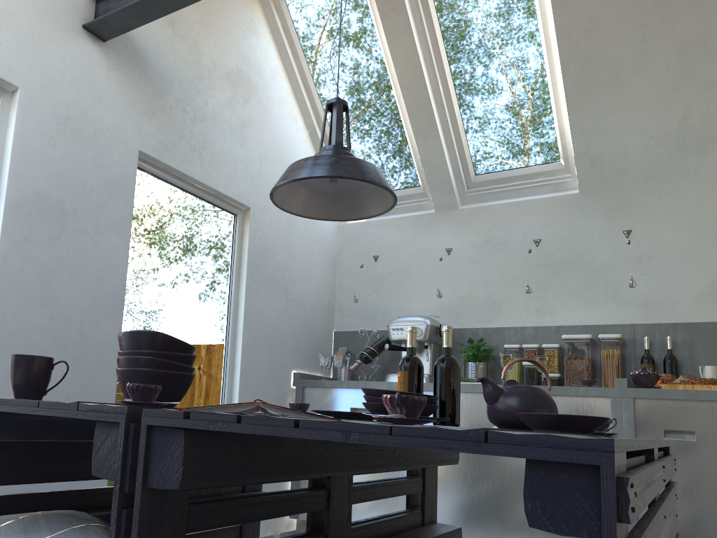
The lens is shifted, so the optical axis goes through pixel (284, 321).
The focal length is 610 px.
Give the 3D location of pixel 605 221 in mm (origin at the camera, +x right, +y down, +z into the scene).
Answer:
(2059, -633, 3897)

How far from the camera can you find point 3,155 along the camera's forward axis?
265cm

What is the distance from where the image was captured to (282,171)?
4.36 meters

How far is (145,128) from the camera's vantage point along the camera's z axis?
3.28 m

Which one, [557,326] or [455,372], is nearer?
[455,372]

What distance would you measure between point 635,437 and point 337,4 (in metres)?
3.22

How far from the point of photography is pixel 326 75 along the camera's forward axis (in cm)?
445

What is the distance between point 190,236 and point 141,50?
1030mm

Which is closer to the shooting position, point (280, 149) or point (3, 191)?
point (3, 191)

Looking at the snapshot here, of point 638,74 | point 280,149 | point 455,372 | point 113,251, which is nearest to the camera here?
point 455,372

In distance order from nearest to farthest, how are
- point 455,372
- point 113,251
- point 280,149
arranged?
point 455,372, point 113,251, point 280,149

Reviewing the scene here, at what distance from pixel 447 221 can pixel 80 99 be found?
270 centimetres

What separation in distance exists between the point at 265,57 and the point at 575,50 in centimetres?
196

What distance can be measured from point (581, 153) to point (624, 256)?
698 millimetres

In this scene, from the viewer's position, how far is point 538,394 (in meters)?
1.82

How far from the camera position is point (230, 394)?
3.87 metres

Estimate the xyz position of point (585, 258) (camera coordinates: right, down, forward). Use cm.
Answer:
(195, -40, 393)

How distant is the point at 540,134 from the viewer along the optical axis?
4058mm

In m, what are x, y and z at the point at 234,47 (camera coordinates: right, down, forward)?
(-0.29, -1.77, 3.96)

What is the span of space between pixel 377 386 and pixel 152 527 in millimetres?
2993

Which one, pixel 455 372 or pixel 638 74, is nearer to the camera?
pixel 455 372

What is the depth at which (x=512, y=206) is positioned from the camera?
13.9 ft

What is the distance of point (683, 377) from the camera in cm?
320
